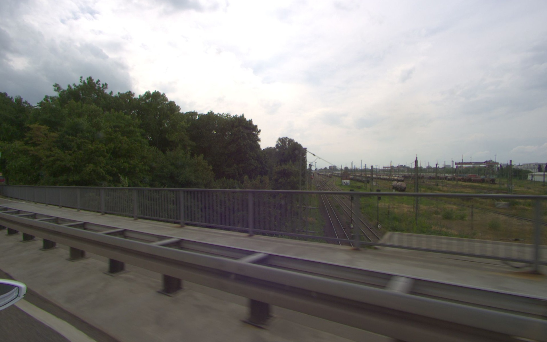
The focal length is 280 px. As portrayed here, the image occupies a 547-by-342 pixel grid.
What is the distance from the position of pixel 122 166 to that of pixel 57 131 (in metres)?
7.37

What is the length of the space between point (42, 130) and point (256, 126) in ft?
128

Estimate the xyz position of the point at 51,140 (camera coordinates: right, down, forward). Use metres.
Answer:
(-20.33, -3.19, 25.60)

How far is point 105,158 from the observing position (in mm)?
25931

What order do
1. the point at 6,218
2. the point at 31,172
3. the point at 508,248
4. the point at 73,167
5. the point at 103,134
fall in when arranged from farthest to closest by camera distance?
1. the point at 508,248
2. the point at 31,172
3. the point at 103,134
4. the point at 73,167
5. the point at 6,218

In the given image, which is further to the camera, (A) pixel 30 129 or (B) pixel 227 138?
(B) pixel 227 138

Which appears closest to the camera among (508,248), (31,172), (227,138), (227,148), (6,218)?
(6,218)

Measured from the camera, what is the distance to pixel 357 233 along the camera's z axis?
4097 cm

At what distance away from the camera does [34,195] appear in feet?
54.5

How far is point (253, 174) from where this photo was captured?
5667cm

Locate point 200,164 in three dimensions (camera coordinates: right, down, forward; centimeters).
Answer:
(-1078, -170, 4122)

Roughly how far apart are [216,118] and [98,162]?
37547mm

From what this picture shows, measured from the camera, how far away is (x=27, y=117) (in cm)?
2807

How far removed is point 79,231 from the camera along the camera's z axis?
4.05 m

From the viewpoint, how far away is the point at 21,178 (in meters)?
24.9

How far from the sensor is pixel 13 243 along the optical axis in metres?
6.13

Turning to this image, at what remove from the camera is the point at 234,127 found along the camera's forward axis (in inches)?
2405

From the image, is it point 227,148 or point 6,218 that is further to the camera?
point 227,148

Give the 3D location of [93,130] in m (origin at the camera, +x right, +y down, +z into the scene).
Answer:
(-18.91, -4.58, 29.40)

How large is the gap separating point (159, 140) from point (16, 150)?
30574mm

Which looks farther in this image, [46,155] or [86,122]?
[86,122]

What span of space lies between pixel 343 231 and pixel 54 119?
4046 centimetres

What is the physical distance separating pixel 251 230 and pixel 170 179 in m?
16.0
